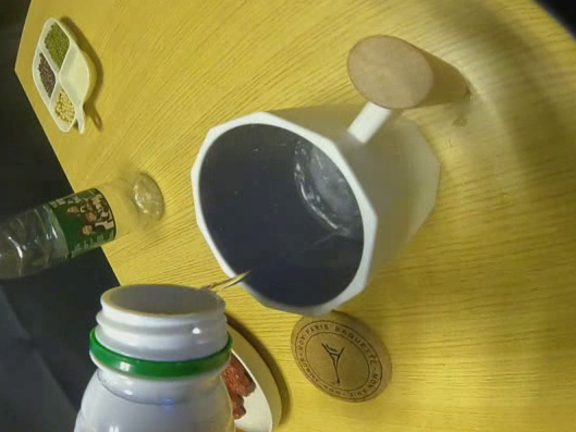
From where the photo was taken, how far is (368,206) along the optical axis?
0.102m

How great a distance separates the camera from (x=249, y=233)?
0.530 ft

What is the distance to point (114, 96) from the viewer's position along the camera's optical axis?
0.330m

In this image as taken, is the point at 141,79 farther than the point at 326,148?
Yes

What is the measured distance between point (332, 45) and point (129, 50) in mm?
205

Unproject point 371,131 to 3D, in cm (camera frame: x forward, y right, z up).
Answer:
(10.7, 2.8, 3.0)

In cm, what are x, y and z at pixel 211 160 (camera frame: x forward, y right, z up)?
(14.0, -2.9, 2.6)

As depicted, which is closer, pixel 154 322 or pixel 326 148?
pixel 154 322

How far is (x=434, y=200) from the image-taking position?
0.192m

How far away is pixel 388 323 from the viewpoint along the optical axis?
0.246 metres

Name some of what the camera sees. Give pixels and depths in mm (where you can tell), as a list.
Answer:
- cup (316, 211)
- round brown coaster (341, 357): 274 mm
- bench (539, 320)

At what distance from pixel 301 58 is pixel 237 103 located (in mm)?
68

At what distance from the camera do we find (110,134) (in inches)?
14.43

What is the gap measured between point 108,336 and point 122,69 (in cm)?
32.5

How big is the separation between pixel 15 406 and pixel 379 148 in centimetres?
68.6

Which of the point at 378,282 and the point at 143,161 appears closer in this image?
the point at 378,282

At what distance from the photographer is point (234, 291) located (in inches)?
13.68

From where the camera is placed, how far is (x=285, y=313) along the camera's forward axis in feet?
1.022
